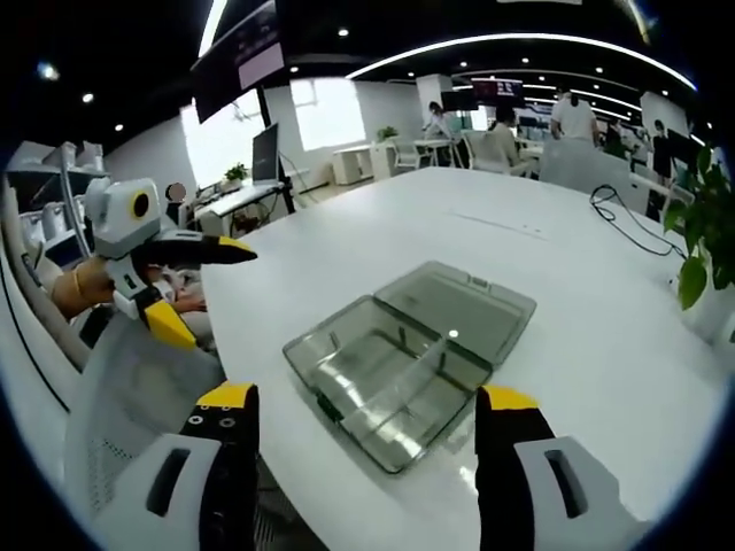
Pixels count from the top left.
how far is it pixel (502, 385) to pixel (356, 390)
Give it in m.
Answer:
0.142 m.
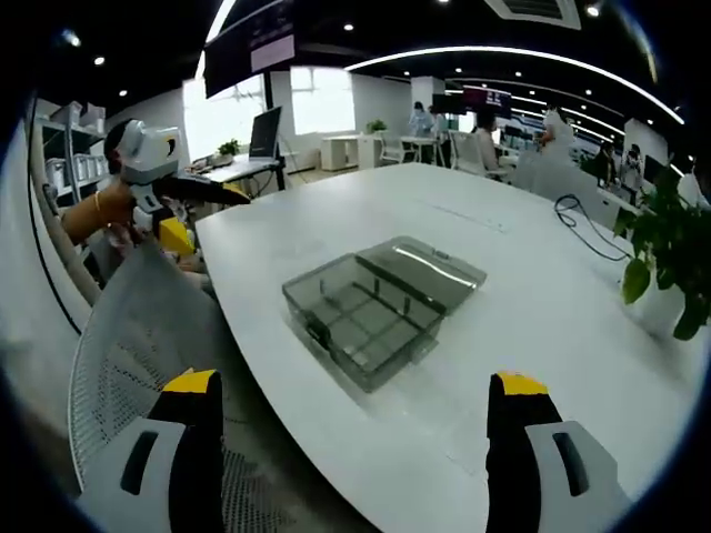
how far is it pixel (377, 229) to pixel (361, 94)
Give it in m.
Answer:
5.859 m.
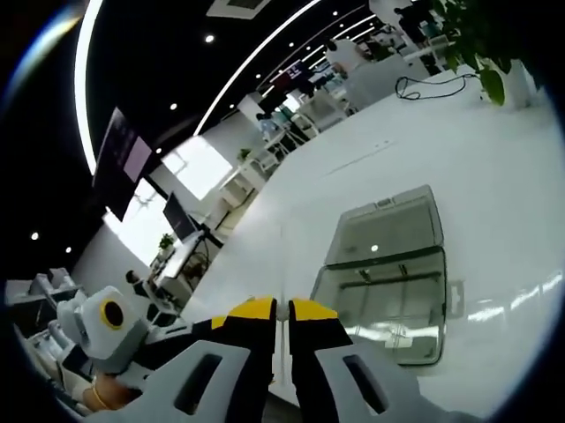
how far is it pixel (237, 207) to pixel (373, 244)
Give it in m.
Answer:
4.848 m.
